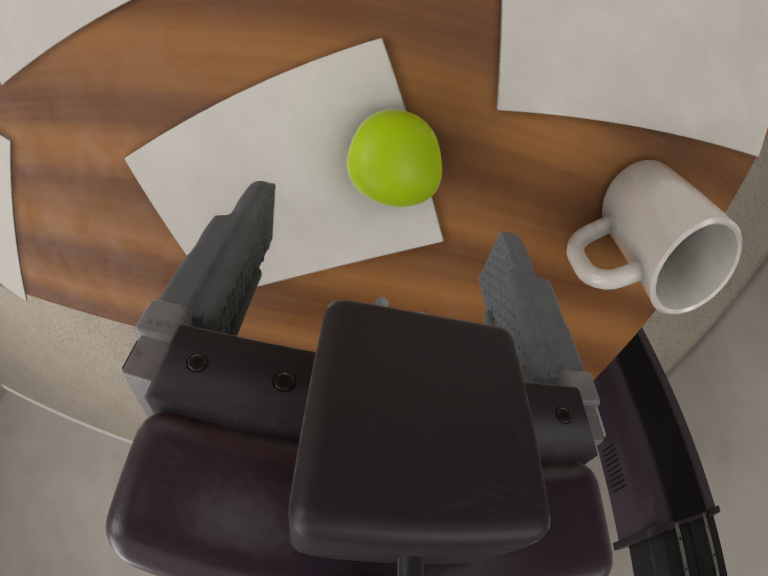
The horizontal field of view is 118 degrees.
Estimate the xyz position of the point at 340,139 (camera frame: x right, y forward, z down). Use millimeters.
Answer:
(-24, 193, -81)

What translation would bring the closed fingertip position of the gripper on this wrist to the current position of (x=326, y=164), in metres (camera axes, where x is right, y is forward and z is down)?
(-0.033, 0.047, -0.047)

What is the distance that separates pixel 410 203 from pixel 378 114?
4.5 centimetres

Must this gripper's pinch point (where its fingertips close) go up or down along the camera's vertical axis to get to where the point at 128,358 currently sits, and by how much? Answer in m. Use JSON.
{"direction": "down", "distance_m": 0.040}

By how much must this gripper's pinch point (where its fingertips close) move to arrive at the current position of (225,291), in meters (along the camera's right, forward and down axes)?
(-0.044, -0.060, 0.024)

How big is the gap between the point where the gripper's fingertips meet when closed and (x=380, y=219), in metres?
0.073

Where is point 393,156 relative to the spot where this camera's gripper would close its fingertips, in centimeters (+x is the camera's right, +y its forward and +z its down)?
(0.4, 0.1, -3.4)

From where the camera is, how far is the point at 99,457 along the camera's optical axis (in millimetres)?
2411

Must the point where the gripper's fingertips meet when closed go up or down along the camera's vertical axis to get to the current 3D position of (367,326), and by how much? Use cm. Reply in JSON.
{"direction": "down", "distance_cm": 2.9}

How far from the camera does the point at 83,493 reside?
2.121 meters

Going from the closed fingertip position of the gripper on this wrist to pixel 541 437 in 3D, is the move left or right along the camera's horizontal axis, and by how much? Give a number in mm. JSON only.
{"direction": "right", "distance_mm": 33}

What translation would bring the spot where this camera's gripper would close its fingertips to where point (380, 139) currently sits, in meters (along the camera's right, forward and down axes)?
(-0.002, 0.001, -0.042)

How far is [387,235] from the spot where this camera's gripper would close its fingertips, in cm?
7.9

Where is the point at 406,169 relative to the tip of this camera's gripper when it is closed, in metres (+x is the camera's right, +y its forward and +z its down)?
(0.010, 0.003, -0.029)

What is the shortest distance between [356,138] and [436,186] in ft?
0.145

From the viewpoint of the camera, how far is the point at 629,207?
0.587 feet

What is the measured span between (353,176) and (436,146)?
1.65 inches

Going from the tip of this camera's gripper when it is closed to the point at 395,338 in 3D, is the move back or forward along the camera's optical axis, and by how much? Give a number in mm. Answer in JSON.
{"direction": "back", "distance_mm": 104}

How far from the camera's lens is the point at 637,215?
6.74 inches

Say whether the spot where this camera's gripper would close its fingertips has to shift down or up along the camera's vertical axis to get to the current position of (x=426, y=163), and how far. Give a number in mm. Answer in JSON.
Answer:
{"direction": "up", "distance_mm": 33}
